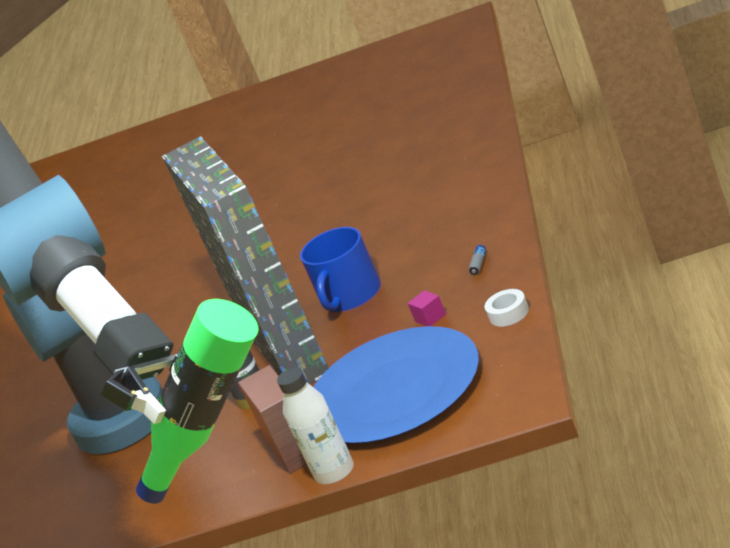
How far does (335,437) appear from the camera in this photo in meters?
2.086

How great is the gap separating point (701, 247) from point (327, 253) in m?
1.312

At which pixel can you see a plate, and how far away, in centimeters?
(397, 381), 222.1 centimeters

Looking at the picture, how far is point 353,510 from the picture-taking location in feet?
10.797

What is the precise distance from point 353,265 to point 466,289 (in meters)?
0.150

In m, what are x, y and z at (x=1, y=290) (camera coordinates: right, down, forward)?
(-0.549, 0.025, 2.834)

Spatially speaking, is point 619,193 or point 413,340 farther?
point 619,193

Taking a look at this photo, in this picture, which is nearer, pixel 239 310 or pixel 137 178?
pixel 239 310

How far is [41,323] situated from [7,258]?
1.180 ft

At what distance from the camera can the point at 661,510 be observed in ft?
9.819

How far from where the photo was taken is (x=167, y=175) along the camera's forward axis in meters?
2.964

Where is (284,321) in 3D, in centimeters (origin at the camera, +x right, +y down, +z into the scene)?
(-9.6, 5.7, 224.8)

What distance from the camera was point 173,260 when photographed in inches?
106.68

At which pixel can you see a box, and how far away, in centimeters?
[245, 257], 219.9 centimeters

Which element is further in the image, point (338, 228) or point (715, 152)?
point (715, 152)

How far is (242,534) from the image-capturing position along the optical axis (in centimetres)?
211.8

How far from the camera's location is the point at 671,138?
11.333 feet

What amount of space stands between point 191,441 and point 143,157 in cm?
131.6

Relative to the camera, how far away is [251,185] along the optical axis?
2.823 meters
